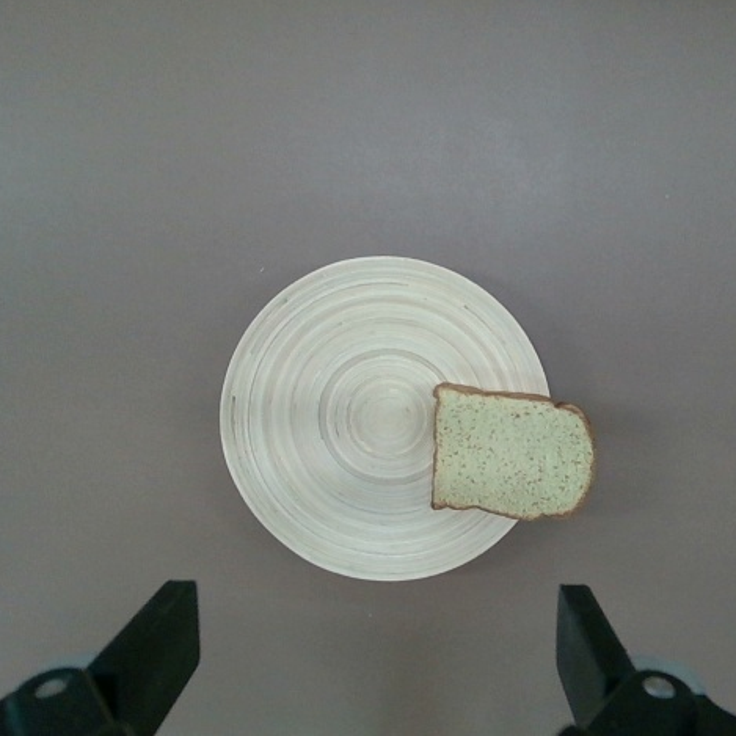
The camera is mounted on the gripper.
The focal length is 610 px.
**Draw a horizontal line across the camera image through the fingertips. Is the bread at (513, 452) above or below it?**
Above

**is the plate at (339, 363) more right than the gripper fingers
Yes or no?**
No

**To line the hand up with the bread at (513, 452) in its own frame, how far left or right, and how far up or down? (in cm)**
Right 9.2 centimeters and down 4.4 centimeters

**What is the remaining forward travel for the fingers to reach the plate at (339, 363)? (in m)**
0.405 meters

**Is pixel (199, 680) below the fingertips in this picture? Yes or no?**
Yes

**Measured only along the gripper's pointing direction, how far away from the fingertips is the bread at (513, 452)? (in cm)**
36.1 centimeters

